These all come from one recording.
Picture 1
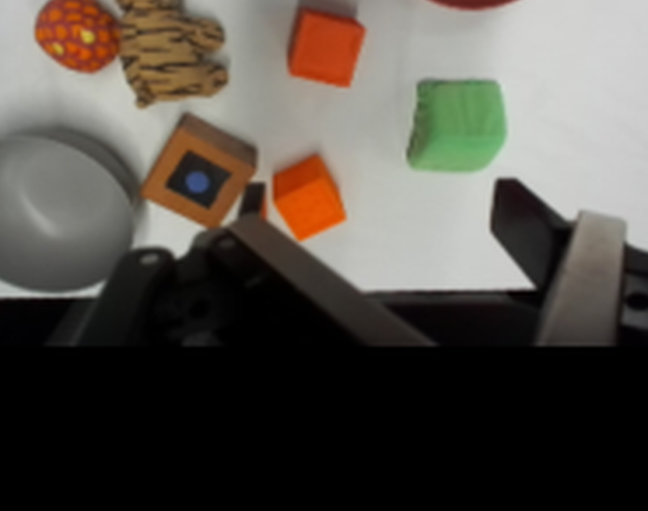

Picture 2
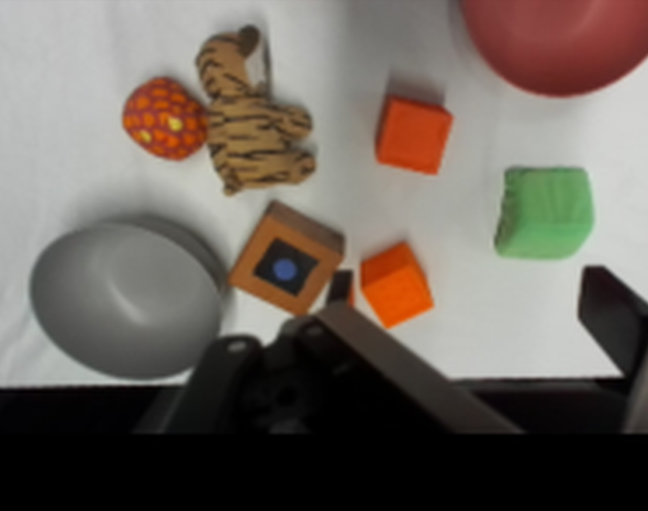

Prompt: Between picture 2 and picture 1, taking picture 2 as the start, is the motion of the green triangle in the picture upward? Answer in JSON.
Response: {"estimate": "yes"}

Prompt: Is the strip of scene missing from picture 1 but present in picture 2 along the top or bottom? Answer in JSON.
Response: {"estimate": "top"}

